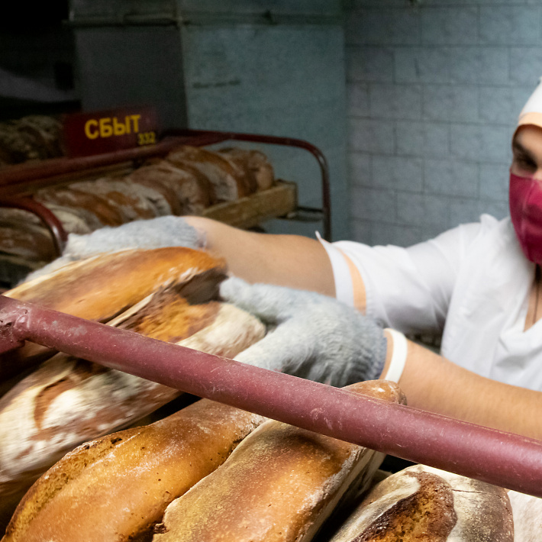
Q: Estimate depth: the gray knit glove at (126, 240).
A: approx. 882 mm
